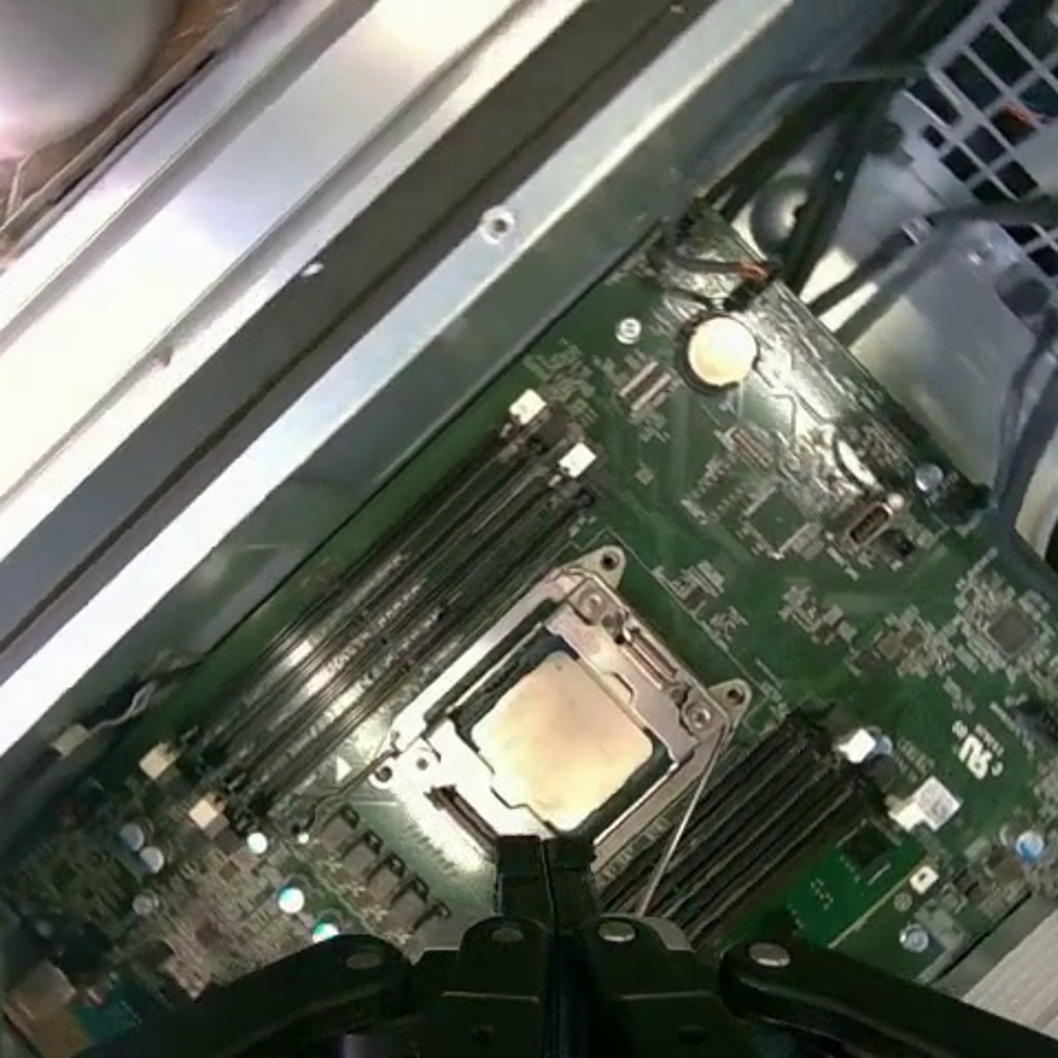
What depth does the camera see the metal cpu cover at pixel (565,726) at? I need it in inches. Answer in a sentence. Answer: The z-distance from the camera to the metal cpu cover at pixel (565,726) is 10.1in.
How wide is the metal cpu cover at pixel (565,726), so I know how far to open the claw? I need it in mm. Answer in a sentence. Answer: The real-world width of the metal cpu cover at pixel (565,726) is close to 80mm.
